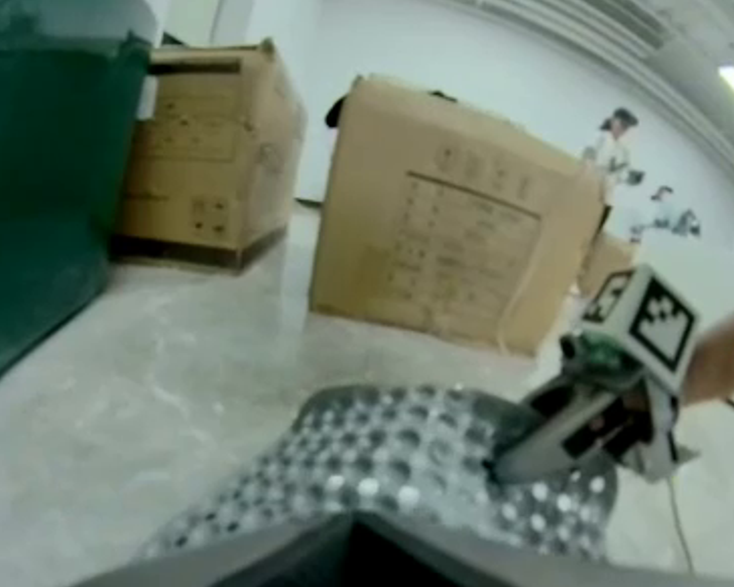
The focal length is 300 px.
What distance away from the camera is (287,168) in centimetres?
103.7

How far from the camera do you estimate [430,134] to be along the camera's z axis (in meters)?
0.523

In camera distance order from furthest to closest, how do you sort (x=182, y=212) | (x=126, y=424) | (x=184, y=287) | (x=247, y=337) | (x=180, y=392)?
1. (x=182, y=212)
2. (x=184, y=287)
3. (x=247, y=337)
4. (x=180, y=392)
5. (x=126, y=424)

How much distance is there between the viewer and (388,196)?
1.829 feet

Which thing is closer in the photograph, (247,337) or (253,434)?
(253,434)

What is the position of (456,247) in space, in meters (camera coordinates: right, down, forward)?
(0.173, -0.093, 0.593)

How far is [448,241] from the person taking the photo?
1.932 ft

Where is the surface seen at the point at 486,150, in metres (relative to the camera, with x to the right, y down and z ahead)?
(0.213, -0.264, 0.533)

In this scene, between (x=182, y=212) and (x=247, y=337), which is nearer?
(x=247, y=337)

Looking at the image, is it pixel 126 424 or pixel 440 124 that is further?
pixel 440 124

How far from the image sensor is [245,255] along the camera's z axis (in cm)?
76.3

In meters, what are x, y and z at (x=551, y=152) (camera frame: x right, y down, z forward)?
(0.346, -0.281, 0.534)

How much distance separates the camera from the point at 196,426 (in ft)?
0.915

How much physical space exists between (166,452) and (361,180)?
505 mm

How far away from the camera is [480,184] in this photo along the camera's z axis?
55.2cm

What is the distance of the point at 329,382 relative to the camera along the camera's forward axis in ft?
1.353

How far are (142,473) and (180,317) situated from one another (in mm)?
330

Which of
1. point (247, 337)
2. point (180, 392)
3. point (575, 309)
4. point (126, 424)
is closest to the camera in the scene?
point (126, 424)

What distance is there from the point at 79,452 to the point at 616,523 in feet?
2.024

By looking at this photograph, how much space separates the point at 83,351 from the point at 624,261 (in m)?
3.666

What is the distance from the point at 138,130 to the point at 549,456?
0.925 meters

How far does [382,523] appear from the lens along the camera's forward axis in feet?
0.270

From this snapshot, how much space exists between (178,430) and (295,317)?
1.117 ft
